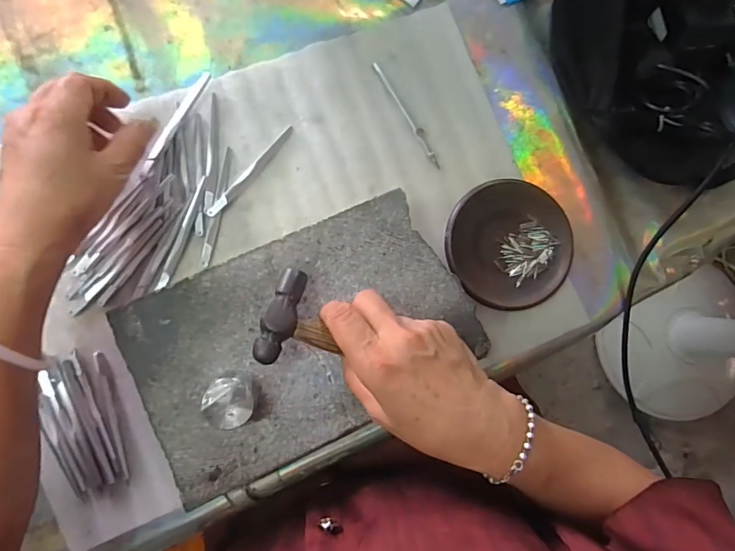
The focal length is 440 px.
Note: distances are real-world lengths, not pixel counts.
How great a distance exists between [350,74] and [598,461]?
1.213 ft

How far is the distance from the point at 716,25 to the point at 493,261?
0.290 meters

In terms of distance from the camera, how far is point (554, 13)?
0.425m

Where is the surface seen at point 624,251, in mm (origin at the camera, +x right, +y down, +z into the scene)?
(251, -23, 411)

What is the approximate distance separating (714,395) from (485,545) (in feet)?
2.945

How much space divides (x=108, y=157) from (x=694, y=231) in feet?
1.733

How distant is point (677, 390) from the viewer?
87.1 cm

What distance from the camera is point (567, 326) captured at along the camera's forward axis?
388 mm

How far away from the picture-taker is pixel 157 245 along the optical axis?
375mm

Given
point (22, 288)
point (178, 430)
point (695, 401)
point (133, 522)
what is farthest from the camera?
point (695, 401)

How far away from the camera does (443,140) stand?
39.8 centimetres

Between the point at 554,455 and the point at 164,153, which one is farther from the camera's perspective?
the point at 164,153

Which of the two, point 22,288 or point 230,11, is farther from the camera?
point 230,11

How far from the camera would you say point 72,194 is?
28.6cm

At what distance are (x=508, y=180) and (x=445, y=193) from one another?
0.186 feet

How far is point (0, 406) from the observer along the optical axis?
0.868 ft

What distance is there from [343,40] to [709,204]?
0.403 meters

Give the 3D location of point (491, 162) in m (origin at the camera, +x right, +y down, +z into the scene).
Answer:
(0.115, -0.104, 0.400)

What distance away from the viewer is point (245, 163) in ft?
1.269

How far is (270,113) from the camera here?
1.277 ft

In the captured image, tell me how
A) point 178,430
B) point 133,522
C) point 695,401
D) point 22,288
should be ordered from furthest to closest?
point 695,401 → point 133,522 → point 178,430 → point 22,288

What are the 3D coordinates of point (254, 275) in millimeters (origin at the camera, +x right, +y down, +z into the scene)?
(-81, 0, 328)
